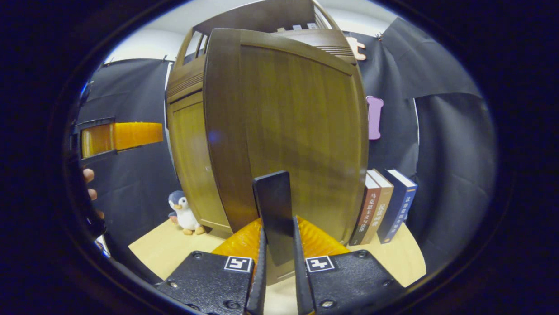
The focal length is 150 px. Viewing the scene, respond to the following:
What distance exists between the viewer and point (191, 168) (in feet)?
1.274

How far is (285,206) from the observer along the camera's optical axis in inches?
4.98

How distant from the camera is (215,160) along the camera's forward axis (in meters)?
0.123

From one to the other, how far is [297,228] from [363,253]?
0.218ft

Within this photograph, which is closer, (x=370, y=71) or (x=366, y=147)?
(x=366, y=147)

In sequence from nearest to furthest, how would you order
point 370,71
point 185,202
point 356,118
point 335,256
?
point 335,256 < point 356,118 < point 185,202 < point 370,71

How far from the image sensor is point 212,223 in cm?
44.6

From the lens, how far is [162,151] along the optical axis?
814 millimetres

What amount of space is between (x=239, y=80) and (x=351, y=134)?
0.203m

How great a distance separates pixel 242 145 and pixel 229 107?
0.141 feet

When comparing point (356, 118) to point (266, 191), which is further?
point (356, 118)

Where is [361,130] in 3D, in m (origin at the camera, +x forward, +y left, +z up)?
(0.248, -0.160, 0.060)

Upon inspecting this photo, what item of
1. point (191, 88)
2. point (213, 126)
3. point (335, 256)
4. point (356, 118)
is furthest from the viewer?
point (191, 88)

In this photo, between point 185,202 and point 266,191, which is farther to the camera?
point 185,202

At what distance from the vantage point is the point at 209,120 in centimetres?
11.3

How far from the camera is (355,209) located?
0.995ft

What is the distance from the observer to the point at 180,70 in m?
0.322

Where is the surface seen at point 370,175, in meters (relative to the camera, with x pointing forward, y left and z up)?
(0.417, -0.304, -0.065)

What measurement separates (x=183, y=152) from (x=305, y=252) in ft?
1.459

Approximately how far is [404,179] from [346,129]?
0.309 meters

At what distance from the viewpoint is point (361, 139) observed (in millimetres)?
252

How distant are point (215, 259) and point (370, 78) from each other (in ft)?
3.657

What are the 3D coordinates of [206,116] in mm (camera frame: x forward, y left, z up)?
(110, 64, 41)
